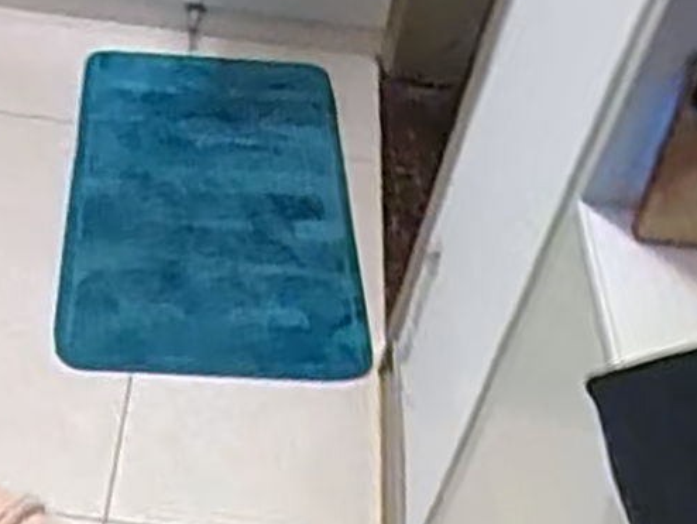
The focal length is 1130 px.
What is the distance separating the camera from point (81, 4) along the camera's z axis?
224.7 centimetres

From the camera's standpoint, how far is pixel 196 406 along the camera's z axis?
5.628 ft

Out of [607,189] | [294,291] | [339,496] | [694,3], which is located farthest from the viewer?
[294,291]

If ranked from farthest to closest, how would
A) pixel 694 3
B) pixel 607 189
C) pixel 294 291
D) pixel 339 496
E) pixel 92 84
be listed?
pixel 92 84
pixel 294 291
pixel 339 496
pixel 607 189
pixel 694 3

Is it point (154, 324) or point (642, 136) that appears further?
point (154, 324)

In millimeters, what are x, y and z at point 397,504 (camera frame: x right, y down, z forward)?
(64, 338, 1644)

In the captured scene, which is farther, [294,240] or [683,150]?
[294,240]

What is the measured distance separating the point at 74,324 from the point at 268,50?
800 mm

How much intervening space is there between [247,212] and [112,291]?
0.302 meters

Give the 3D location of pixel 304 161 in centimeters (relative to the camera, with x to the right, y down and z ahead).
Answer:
(-8.1, -18.2, 205.1)

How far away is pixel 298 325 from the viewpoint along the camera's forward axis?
1.816 m

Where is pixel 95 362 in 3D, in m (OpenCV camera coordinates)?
(-0.388, 0.154, 1.715)

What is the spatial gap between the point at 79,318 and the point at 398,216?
0.560 metres

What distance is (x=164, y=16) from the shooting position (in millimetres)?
2250

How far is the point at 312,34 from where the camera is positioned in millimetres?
2319

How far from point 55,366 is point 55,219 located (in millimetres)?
453

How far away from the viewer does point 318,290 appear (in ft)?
6.162

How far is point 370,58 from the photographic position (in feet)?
7.715

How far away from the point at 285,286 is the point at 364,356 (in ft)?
0.644

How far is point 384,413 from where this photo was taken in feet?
5.544

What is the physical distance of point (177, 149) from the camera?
6.663ft

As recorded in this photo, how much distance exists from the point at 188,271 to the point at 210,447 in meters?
0.301

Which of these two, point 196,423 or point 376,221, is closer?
point 196,423
